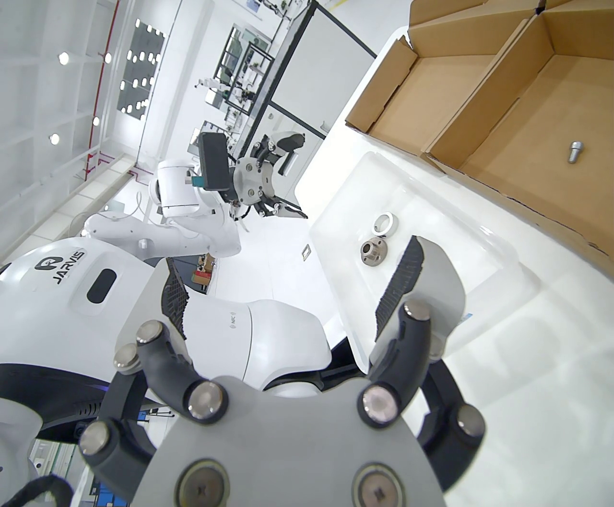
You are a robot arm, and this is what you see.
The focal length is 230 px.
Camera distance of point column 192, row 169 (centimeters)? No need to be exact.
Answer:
40 cm, roughly.
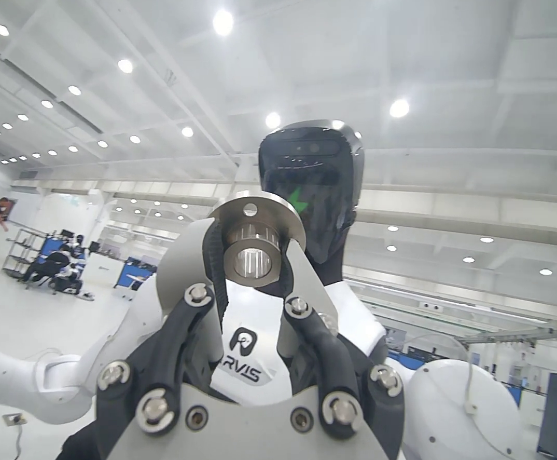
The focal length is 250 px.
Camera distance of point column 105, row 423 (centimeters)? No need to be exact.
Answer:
5 cm, roughly.
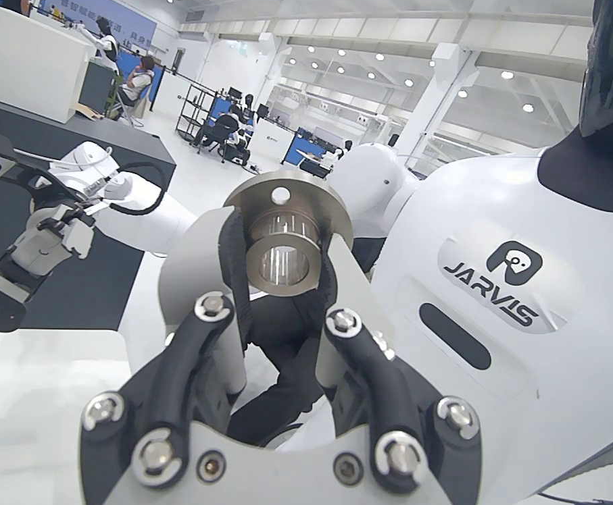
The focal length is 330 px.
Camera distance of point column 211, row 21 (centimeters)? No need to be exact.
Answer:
638 cm, roughly.
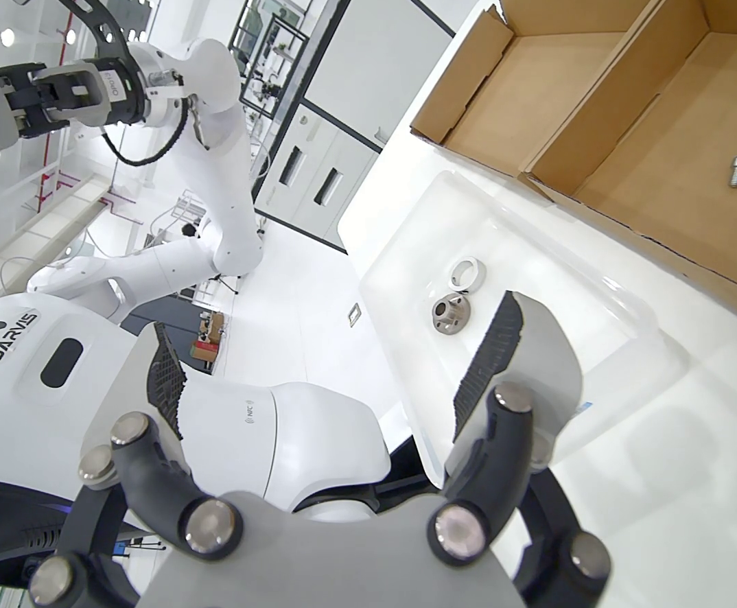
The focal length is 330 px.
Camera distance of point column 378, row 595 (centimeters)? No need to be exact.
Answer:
5 cm, roughly.
